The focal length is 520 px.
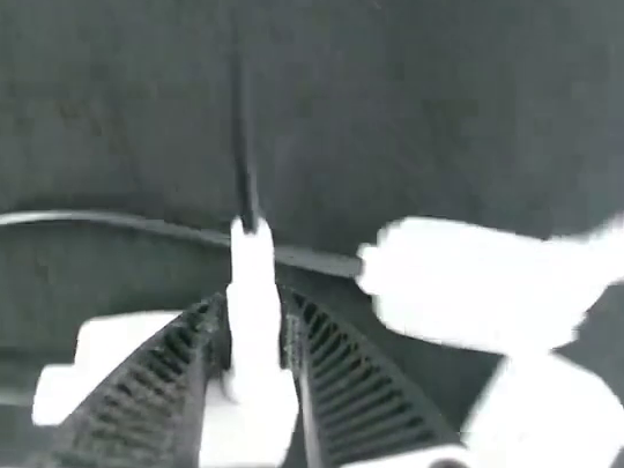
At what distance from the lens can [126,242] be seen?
0.136 metres

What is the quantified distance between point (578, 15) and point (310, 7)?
0.092m

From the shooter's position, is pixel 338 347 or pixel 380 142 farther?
pixel 380 142

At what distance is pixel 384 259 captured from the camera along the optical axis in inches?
6.09

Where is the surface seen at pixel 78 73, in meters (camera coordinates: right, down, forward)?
(-0.058, -0.040, 0.130)

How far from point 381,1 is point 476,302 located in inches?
3.68

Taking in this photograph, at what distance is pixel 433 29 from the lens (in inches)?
6.31

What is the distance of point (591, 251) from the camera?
17.9 centimetres

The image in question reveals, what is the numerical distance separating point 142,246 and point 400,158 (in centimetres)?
7.9

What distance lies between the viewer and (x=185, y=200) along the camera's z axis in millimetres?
140

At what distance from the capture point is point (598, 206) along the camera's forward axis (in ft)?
0.596

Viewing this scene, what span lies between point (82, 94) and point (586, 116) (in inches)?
6.11

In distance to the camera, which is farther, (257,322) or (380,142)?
(380,142)

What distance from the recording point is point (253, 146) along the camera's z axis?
145mm

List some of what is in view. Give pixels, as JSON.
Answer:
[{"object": "crossing cord", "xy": [62, 218]}, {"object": "white block", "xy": [97, 358]}]

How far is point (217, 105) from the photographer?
0.462 feet

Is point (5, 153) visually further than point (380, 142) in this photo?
No

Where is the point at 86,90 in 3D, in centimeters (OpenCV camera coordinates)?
(-5.7, -3.6, 13.0)
